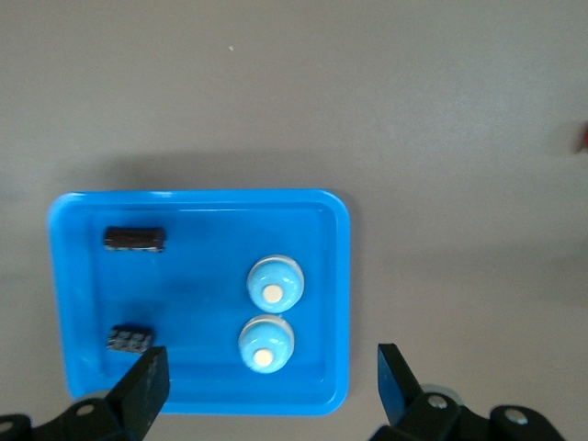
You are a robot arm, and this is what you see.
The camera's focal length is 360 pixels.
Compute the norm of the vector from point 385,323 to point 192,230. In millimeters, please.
255 mm
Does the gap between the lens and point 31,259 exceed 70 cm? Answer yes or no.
No
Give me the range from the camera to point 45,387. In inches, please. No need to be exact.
18 in
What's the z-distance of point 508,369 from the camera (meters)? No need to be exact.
0.43 m
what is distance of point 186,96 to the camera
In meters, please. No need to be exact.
0.40 m
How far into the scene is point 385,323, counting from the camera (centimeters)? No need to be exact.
43 cm
